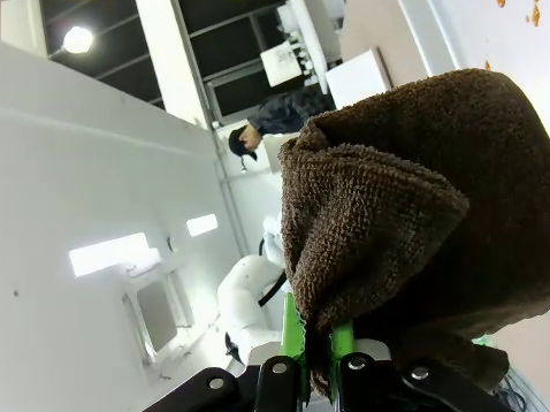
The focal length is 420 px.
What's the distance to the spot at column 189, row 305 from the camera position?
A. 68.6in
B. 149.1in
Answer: B
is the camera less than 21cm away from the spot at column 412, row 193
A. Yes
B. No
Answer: A
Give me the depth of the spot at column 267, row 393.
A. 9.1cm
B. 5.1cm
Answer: A
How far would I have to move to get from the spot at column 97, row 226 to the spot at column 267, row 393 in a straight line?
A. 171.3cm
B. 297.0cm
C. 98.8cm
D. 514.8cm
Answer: B
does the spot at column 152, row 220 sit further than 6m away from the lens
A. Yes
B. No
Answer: B
